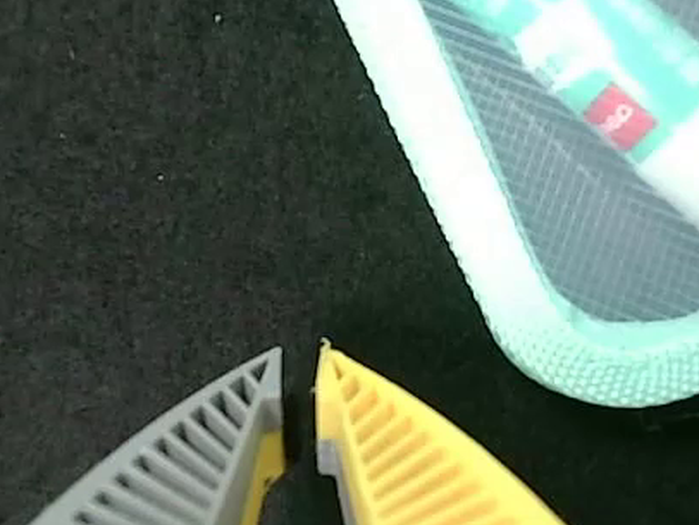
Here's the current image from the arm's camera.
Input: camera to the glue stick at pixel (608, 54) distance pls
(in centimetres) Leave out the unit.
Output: 14.8
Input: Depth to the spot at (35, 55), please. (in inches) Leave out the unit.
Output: 6.9
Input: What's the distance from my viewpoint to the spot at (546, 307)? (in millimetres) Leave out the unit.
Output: 138
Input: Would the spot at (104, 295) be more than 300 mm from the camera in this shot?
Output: no
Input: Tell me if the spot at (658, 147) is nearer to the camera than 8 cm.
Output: no
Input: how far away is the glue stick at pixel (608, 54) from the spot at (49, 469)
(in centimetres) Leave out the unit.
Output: 14.2
